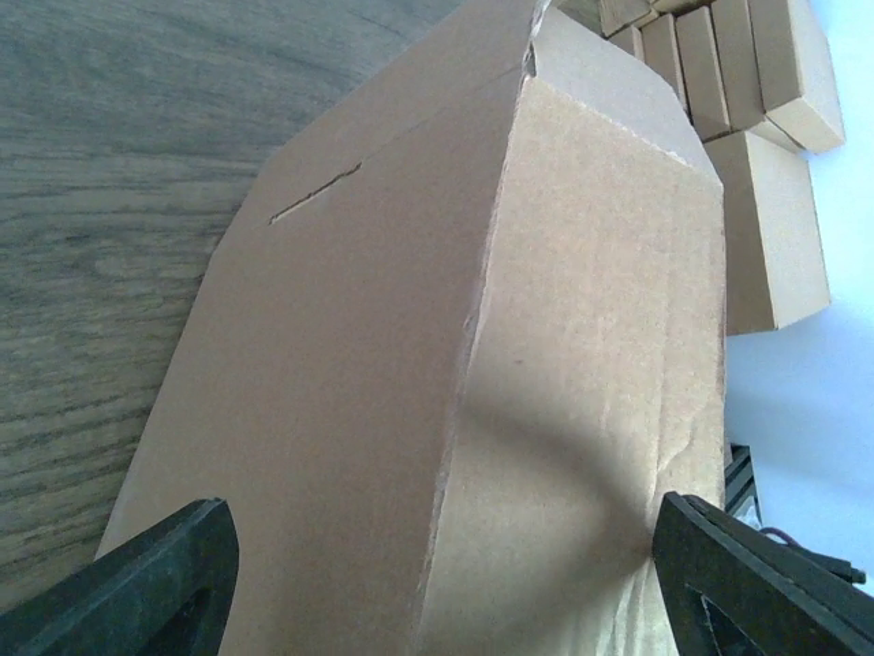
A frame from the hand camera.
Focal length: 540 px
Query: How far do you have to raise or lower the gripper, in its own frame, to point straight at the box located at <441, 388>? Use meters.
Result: 0.025 m up
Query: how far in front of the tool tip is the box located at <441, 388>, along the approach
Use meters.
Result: 0.006 m
